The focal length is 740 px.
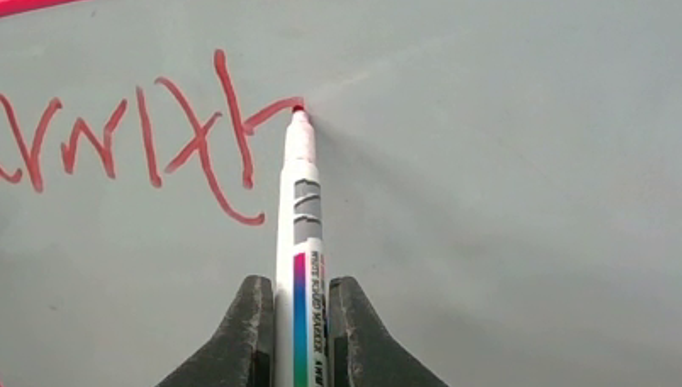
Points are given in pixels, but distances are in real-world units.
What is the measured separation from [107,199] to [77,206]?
1.6 centimetres

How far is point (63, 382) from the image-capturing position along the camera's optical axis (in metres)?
0.329

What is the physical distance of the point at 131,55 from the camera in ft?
0.735

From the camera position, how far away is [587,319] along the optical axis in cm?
21.3

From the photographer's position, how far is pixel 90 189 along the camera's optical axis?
25.9cm

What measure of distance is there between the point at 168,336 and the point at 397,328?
97 millimetres

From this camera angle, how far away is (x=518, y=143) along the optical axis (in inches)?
7.64

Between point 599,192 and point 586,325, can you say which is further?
point 586,325

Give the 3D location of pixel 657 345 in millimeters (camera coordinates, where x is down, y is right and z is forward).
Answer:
(43, 90, 210)

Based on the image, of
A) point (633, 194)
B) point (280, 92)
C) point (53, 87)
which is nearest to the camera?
point (633, 194)

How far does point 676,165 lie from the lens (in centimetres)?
18.2

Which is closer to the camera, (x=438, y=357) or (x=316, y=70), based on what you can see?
(x=316, y=70)

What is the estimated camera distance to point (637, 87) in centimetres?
17.7

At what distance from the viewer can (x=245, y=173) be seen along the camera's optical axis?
231mm

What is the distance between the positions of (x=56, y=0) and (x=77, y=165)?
5.9 cm

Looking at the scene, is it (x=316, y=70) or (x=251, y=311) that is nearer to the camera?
(x=251, y=311)

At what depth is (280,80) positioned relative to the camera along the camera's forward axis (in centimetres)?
21.0

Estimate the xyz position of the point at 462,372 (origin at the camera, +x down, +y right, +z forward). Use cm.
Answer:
(5.9, 3.9, 24.1)

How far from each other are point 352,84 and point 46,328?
0.626 ft

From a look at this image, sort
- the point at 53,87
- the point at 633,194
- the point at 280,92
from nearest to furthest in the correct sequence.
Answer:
the point at 633,194
the point at 280,92
the point at 53,87

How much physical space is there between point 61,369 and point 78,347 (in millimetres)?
24

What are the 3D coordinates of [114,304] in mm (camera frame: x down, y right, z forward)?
(44, -90, 287)

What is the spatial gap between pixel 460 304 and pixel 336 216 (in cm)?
4.7
